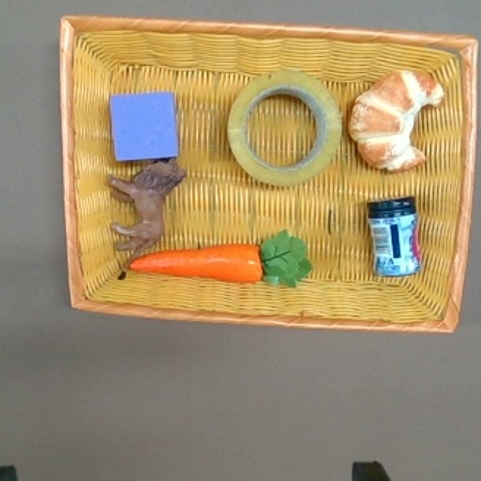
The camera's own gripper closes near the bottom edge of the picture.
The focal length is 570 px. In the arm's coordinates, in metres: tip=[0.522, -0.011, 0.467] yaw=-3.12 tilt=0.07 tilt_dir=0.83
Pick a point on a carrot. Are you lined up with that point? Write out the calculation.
Carrot: pixel (223, 263)
Where the gripper would land: (229, 254)
Offset right in the image ~ -0.006 m
Offset up in the image ~ -0.009 m
Image right, in the arm's axes = (cos(yaw), sin(yaw)) = (cos(-3.12), sin(-3.12)) = (-1.000, -0.022)
Image up, in the arm's axes = (-sin(yaw), cos(yaw)) = (0.022, -1.000)
Move = offset right * image right + offset up * image up = -0.006 * (-1.000, -0.022) + (-0.009) * (0.022, -1.000) = (0.006, 0.009) m
Goal = tip + move = (0.522, -0.011) + (0.006, 0.009) = (0.528, -0.002) m
Length of the move = sqrt(0.006**2 + 0.009**2) = 0.011 m
Lined up (within 0.02 m)? 0.011 < 0.02, so yes
